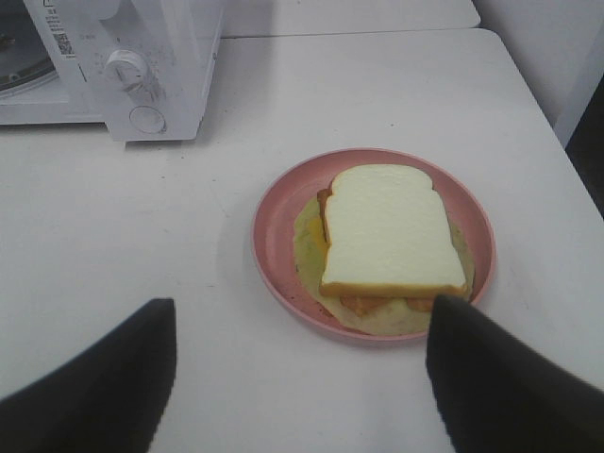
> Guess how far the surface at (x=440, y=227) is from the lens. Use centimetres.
39.0 centimetres.
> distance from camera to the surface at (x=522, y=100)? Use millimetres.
579 millimetres.
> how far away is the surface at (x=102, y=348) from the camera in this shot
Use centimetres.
9.0 centimetres.
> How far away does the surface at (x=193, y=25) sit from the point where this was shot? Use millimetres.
515 millimetres.
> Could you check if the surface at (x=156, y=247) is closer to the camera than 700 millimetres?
Yes.
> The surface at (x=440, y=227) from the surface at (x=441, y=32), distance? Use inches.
16.4 inches.
